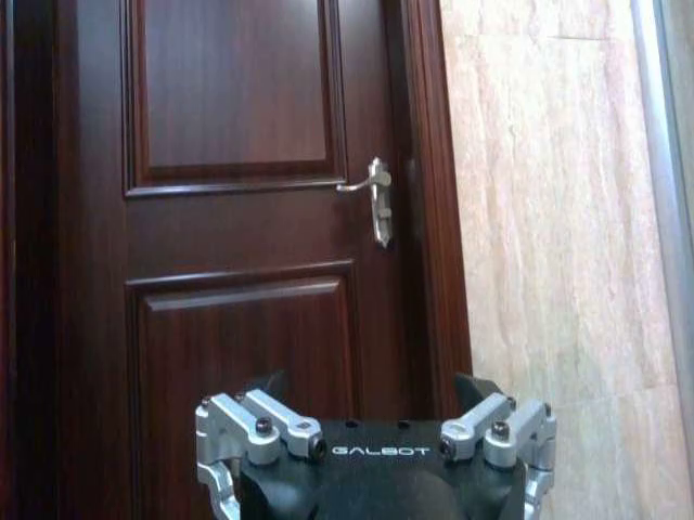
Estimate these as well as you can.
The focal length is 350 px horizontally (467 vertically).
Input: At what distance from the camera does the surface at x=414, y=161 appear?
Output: 706 mm.
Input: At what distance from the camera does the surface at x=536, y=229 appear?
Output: 725 mm.
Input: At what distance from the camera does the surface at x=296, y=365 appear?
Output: 709 mm.
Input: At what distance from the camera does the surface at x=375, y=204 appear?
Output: 754 mm.
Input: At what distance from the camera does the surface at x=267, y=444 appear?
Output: 131 mm.
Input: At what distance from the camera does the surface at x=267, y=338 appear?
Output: 703 mm.
